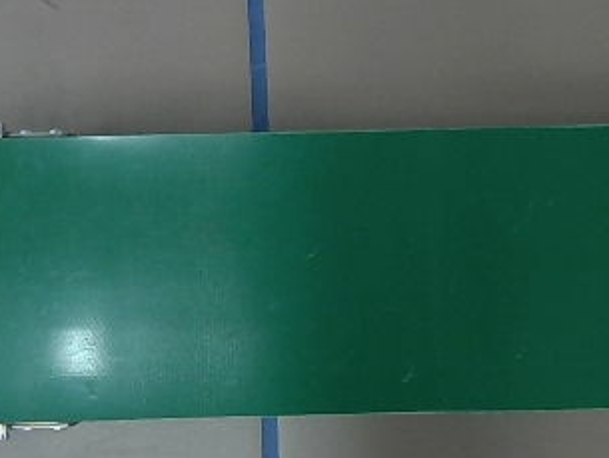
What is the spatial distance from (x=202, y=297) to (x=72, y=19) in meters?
0.199

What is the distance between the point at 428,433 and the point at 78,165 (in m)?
0.255

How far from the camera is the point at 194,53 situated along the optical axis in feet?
1.834

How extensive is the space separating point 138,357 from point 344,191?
13.8 cm

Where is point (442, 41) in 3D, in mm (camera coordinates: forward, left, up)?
(557, -83, 113)

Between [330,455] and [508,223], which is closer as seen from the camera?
[508,223]

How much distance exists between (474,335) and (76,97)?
0.274m

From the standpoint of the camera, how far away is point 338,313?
483 millimetres

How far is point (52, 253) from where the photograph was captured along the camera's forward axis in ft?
1.594

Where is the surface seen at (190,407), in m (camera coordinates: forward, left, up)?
(0.481, 0.059, -0.093)

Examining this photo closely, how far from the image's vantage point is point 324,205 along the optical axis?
0.484 meters

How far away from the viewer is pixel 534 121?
555 millimetres

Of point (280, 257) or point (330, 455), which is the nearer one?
point (280, 257)

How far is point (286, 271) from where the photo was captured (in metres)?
0.484

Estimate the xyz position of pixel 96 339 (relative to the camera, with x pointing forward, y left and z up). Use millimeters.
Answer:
(484, 108, -57)

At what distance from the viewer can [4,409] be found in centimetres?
48.3

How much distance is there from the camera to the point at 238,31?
0.559 metres

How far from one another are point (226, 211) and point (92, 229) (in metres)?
0.071

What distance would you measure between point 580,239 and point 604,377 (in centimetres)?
7.3

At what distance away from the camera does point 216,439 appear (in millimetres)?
552

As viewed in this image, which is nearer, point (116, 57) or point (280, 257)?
point (280, 257)
